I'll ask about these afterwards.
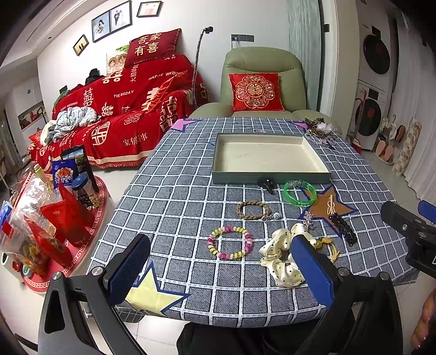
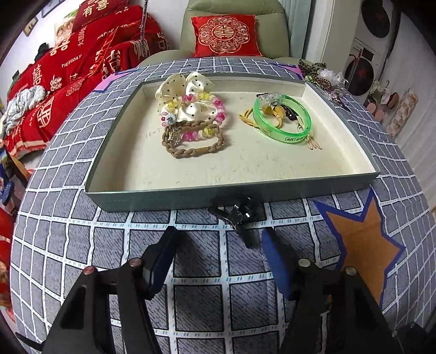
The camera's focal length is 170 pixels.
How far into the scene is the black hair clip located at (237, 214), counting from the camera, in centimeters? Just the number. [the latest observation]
12.0

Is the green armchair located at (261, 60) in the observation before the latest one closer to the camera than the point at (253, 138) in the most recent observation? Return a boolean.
false

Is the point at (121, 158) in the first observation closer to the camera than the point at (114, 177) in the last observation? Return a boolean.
false

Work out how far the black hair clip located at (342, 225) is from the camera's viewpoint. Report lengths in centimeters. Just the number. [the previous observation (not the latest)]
26.4

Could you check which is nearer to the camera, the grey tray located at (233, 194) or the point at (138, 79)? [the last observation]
grey tray located at (233, 194)

